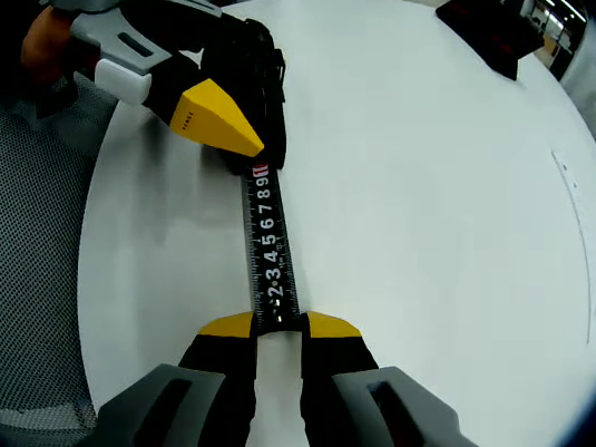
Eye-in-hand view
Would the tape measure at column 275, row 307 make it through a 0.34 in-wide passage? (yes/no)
No.
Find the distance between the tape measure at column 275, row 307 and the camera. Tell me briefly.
In camera coordinates, the tape measure at column 275, row 307 has a depth of 105 mm.
